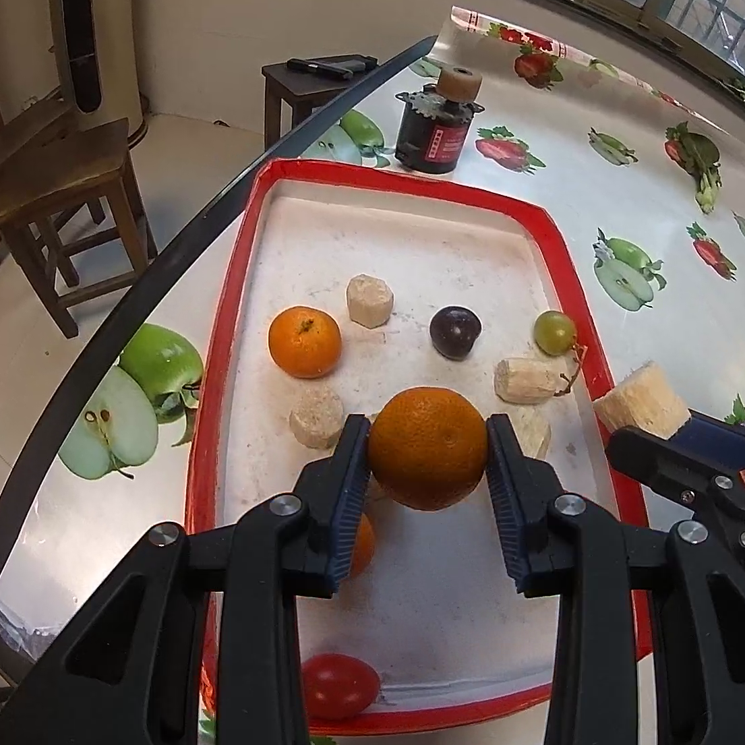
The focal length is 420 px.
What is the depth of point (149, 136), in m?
1.454
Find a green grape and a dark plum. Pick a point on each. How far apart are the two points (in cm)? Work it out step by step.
Green grape: pixel (554, 333), depth ≈ 23.8 cm
Dark plum: pixel (455, 333), depth ≈ 21.6 cm
Gap across the image ≈ 6.1 cm
Depth gap = 23.8 - 21.6 = 2.2 cm
Total distance = √(gap across the image² + depth gap²) = √(6.1² + 2.2²) = 6.5 cm
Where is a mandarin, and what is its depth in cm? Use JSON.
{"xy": [303, 343], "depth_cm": 18.0}
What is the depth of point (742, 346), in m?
0.317
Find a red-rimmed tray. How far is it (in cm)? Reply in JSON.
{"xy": [241, 309], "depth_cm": 20.7}
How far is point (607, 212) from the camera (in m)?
0.378
